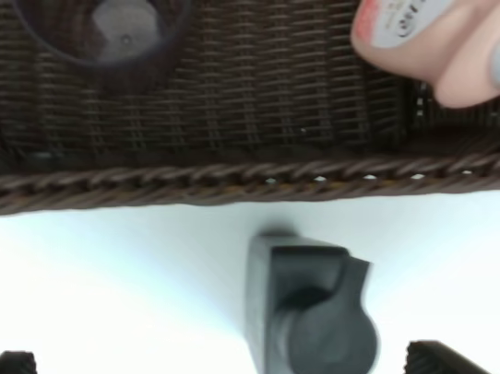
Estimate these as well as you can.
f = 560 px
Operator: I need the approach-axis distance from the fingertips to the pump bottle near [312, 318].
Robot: 2.3 inches
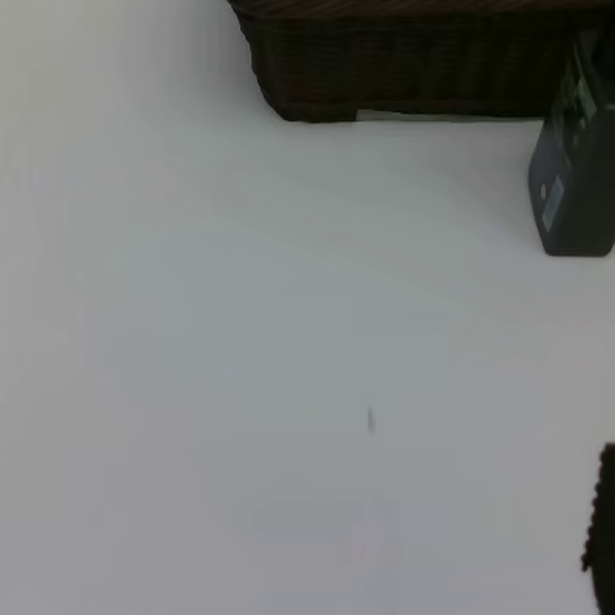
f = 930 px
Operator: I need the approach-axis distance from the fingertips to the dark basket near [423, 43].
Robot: 15.1 inches
